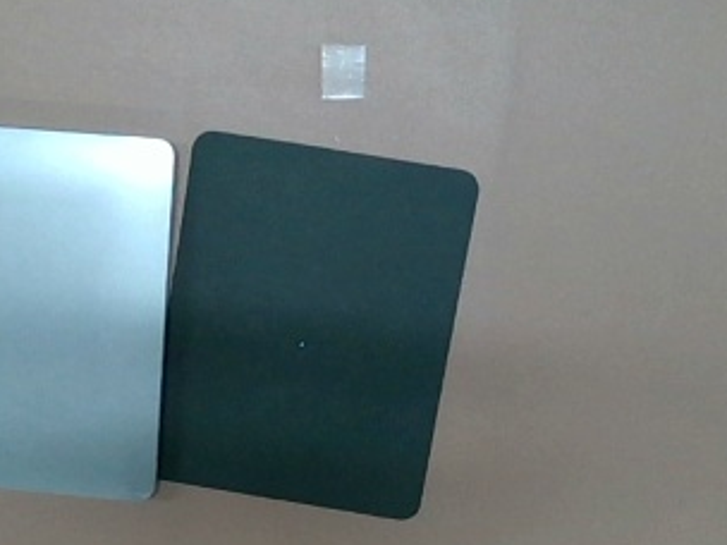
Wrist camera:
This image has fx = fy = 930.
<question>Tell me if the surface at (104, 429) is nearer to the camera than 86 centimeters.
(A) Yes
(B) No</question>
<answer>A</answer>
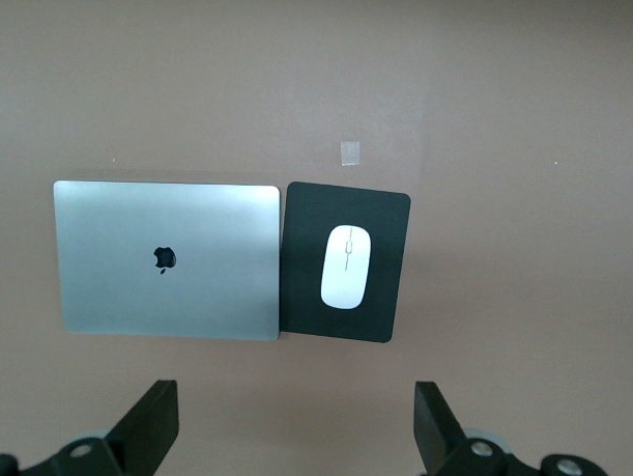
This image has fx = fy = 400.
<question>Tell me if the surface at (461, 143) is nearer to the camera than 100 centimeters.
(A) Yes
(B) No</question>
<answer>A</answer>
